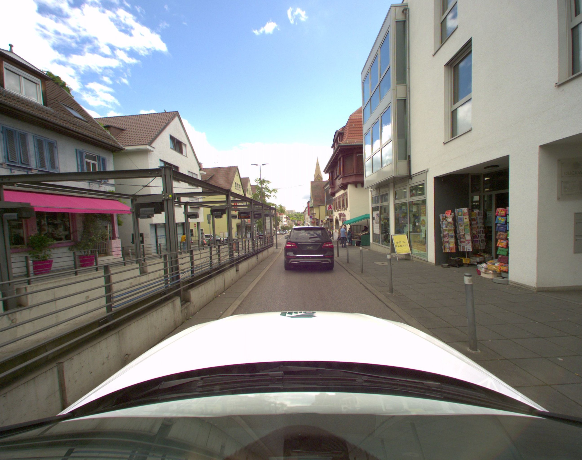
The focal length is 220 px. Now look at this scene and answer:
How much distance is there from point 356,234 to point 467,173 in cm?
1176

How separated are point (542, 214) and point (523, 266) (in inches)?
44.5

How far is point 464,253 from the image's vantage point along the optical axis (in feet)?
25.3

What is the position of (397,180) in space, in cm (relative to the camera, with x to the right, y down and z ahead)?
(486, -225, 1035)

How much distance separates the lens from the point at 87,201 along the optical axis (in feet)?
39.0

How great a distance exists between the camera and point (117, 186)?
681 inches

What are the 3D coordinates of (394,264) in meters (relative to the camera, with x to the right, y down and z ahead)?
(3.90, 1.37, 8.55)

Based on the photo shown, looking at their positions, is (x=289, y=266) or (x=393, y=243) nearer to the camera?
(x=289, y=266)

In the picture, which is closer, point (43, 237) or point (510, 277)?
point (510, 277)

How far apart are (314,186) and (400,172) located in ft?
167

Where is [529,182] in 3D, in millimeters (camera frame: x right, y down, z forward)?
(4863, -948, 4517)

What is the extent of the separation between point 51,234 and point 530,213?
19308 millimetres

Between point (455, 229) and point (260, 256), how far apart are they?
7900 millimetres

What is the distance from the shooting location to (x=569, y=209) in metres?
4.43

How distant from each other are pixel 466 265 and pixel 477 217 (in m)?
1.66

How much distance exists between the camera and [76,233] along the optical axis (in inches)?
463

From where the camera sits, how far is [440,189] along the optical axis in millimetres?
7595

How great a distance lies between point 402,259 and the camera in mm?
9436

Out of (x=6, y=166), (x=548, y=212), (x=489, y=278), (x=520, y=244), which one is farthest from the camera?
(x=6, y=166)

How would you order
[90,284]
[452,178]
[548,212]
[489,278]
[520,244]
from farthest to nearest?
[452,178] > [489,278] > [90,284] > [520,244] > [548,212]

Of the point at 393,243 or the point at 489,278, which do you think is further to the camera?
the point at 393,243

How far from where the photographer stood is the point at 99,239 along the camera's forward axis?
1216 cm

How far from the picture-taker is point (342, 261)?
33.8 feet
